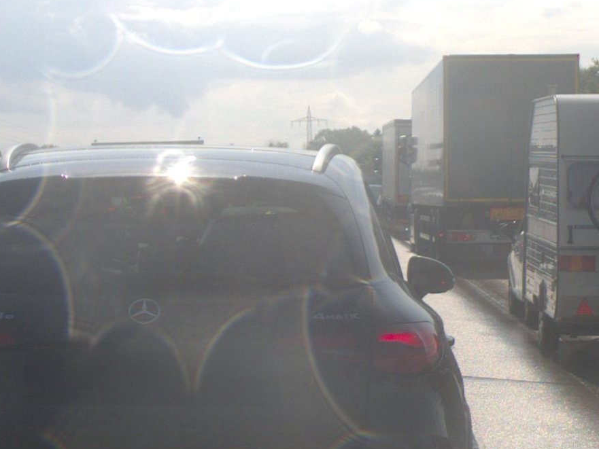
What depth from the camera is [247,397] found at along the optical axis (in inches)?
250

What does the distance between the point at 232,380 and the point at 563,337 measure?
15.9 metres

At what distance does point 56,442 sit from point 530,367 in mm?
14090

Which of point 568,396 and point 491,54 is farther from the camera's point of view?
point 491,54

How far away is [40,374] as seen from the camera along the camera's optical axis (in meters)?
6.35

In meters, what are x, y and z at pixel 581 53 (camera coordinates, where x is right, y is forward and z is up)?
(5.24, 43.46, 3.17)

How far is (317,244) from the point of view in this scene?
627 centimetres

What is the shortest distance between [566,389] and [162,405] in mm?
11996

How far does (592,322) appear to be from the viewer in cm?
2009

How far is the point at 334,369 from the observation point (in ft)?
20.8

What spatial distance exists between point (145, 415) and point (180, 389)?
0.12 m

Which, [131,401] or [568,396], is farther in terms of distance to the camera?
[568,396]

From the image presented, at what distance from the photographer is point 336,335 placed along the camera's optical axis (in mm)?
6394

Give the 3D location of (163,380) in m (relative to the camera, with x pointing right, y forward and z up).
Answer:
(-0.37, 6.30, -0.42)

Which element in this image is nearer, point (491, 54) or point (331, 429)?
point (331, 429)

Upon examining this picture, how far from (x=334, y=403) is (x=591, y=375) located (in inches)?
554

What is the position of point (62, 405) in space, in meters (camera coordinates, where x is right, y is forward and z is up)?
(-0.61, 5.98, -0.46)

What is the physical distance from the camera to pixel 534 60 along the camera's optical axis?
4336 centimetres

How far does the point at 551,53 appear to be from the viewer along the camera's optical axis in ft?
143

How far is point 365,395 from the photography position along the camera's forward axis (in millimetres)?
6232

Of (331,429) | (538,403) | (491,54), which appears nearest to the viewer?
(331,429)

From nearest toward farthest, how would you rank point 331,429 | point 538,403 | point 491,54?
point 331,429, point 538,403, point 491,54

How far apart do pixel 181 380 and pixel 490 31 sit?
3772 cm
